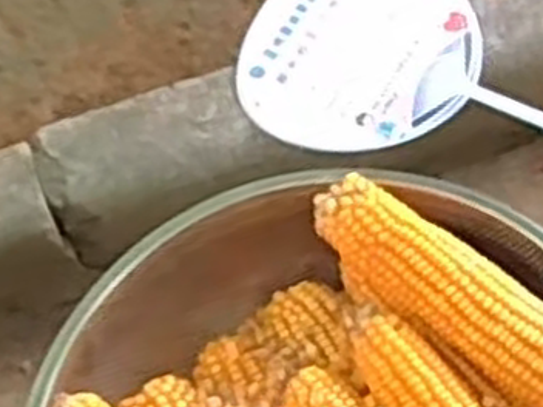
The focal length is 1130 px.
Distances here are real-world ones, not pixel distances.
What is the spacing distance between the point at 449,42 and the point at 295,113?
153mm

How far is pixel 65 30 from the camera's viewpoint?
114.8 cm

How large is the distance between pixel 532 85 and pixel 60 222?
1.402 ft

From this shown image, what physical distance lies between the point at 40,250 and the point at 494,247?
0.483 meters

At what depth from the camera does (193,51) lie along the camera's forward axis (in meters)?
1.119

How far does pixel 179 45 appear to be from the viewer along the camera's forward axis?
3.686 feet

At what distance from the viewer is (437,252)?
1.853 ft

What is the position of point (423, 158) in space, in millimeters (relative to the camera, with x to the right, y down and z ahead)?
(138, -41, 1020)

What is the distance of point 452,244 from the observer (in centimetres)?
57.0

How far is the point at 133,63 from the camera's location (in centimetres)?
112.3

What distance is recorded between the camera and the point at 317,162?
96.1 cm

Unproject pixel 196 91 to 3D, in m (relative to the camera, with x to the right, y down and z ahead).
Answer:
(-0.063, -0.096, 0.988)

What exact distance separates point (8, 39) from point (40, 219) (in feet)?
0.902

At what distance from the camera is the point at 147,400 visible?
0.602 meters

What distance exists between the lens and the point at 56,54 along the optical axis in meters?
1.133

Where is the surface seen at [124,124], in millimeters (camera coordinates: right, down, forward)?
(-123, -67, 971)
